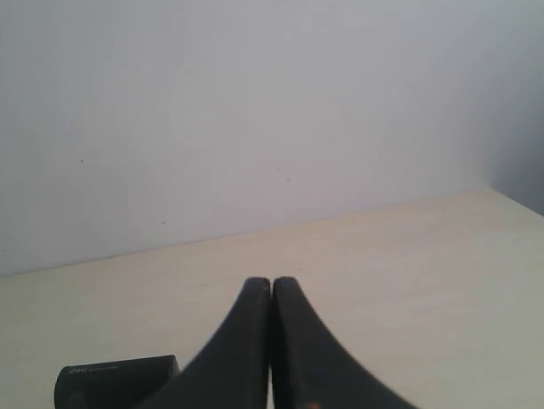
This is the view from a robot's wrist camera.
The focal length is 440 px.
Tell me the distance between the camera and the spot at (475, 7).
A: 1376 mm B: 910 mm C: 398 mm D: 602 mm
=> D
Which is nearer to the camera, would you say: the spot at (198, 78) or the spot at (127, 246)?
A: the spot at (127, 246) B: the spot at (198, 78)
=> B
Estimate how far from the lens the spot at (479, 282) is.
A: 515 mm B: 135 mm C: 264 mm
=> A
Need depth of the spot at (138, 297) from the camera.
A: 885 mm B: 574 mm
=> B
